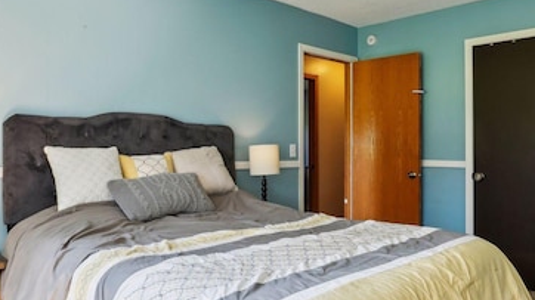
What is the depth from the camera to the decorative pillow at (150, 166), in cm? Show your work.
Edges: (119, 166), (173, 164)
Actual size parallel to the image plane: about 34.1 cm
Size in the image = sqrt((173 - 119)^2 + (166 - 164)^2) = 54 px
Focal length: about 460 px
Distance from the camera = focal length * actual size / size in the image = 460 * 34.1 / 54 = 290.5 cm
